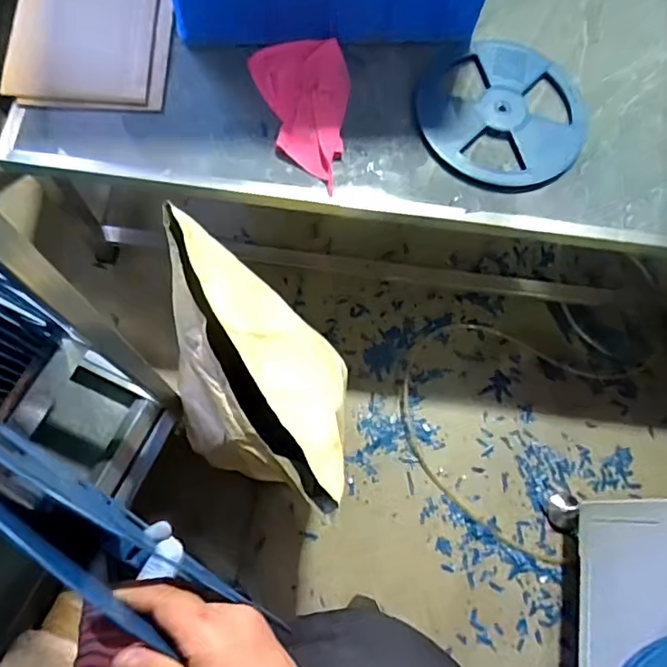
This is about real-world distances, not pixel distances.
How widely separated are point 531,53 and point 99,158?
82.4 cm

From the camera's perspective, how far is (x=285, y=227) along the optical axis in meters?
1.417

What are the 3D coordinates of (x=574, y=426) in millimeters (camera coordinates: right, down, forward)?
(547, 211, 1261)

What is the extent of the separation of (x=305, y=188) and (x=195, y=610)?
0.777 metres

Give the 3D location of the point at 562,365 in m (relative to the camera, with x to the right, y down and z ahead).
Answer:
(0.546, 0.077, 1.323)

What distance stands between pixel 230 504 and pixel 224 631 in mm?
901

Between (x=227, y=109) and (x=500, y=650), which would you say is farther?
(x=500, y=650)

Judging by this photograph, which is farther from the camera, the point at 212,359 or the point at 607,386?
the point at 607,386

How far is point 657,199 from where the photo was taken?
0.996 m

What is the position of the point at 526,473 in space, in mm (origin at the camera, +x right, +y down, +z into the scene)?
(435, 314, 1246)

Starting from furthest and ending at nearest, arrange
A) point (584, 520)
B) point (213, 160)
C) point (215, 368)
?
point (584, 520) → point (213, 160) → point (215, 368)

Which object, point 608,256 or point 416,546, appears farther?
point 608,256

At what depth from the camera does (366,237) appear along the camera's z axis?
1.384 metres

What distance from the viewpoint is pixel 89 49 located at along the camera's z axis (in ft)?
3.199

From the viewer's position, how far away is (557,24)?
1.115m

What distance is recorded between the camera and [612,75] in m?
1.104

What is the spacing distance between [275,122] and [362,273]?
0.502 meters

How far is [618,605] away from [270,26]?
119.1 cm

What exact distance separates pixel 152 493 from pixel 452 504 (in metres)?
0.664

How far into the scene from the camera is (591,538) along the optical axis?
1066 millimetres

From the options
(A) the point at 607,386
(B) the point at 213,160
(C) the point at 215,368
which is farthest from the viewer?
(A) the point at 607,386

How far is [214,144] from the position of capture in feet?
3.221

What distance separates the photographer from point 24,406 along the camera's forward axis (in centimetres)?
65.5
